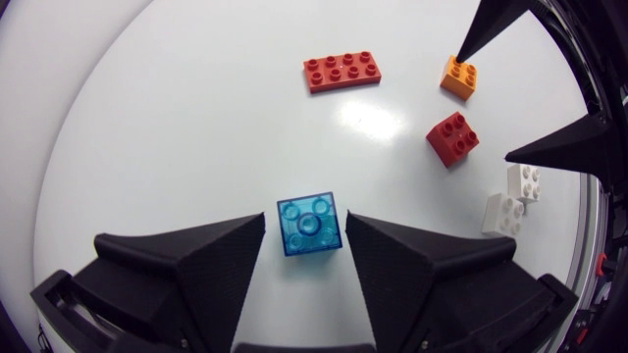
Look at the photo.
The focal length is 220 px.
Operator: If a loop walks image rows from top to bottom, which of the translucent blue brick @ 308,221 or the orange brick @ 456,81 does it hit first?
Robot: the orange brick
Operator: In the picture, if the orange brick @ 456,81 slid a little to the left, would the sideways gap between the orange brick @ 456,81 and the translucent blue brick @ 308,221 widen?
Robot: no
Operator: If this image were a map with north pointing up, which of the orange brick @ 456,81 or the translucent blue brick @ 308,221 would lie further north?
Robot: the orange brick
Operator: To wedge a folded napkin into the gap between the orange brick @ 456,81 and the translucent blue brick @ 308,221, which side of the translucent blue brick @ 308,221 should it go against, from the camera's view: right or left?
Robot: right
